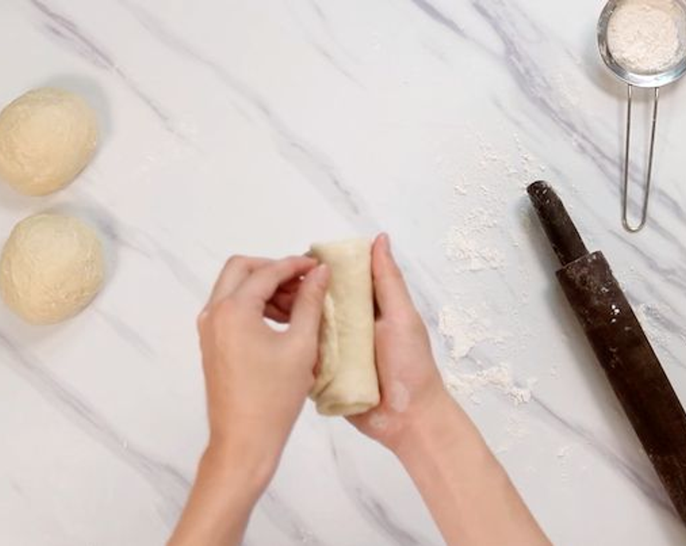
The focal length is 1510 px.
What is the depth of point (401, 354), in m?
0.958
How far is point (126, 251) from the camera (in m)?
1.131
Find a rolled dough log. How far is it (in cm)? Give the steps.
Location: (347, 331)
Edge pixels: (346, 415), (348, 240)
Size in the image = √((348 − 346)² + (415 − 240)²) = 175 px
Real size ≈ 10.9 cm
Depth = focal length × real size ÷ size in the image = 1510 × 10.9 ÷ 175 = 94.1 cm
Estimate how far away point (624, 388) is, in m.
1.095
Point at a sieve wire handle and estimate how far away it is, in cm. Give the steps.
Location: (627, 165)
Edge pixels: (632, 232), (654, 88)
Size in the image = √((654 − 632)² + (232 − 88)²) = 146 px
Real size ≈ 11.1 cm
Depth = focal length × real size ÷ size in the image = 1510 × 11.1 ÷ 146 = 114.8 cm
